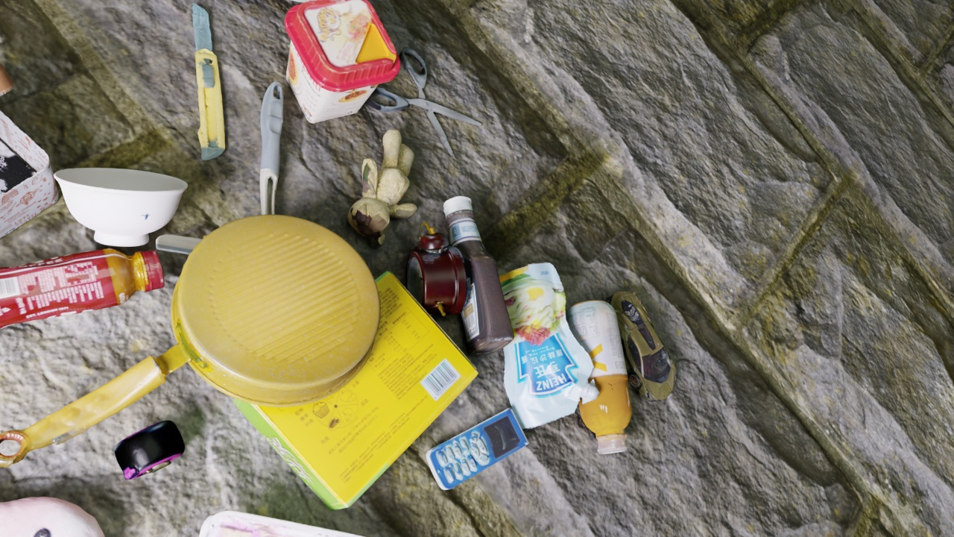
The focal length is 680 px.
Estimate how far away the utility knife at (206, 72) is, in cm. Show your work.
Opposite edges: (205, 9), (213, 158)
Physical size across the line of sight ≈ 17.8 cm
Size in pixels = √((213 − 205)² + (158 − 9)²) = 149 px
Depth = focal length × physical size ÷ size in pixels = 680 × 17.8 ÷ 149 = 81.2 cm
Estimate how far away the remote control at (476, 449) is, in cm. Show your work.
Opposite edges: (432, 473), (520, 426)
Physical size across the line of sight ≈ 11.5 cm
Size in pixels = √((520 − 432)² + (473 − 426)²) = 100 px
Depth = focal length × physical size ÷ size in pixels = 680 × 11.5 ÷ 100 = 78.2 cm
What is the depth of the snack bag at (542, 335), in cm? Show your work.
Opposite edges: (508, 272), (565, 416)
Physical size across the line of sight ≈ 19.2 cm
Size in pixels = √((565 − 508)² + (416 − 272)²) = 155 px
Depth = focal length × physical size ÷ size in pixels = 680 × 19.2 ÷ 155 = 84.2 cm
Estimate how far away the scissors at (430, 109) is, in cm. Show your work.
Opposite edges: (369, 98), (454, 157)
Physical size across the line of sight ≈ 14.3 cm
Size in pixels = √((454 − 369)² + (157 − 98)²) = 103 px
Depth = focal length × physical size ÷ size in pixels = 680 × 14.3 ÷ 103 = 94.4 cm
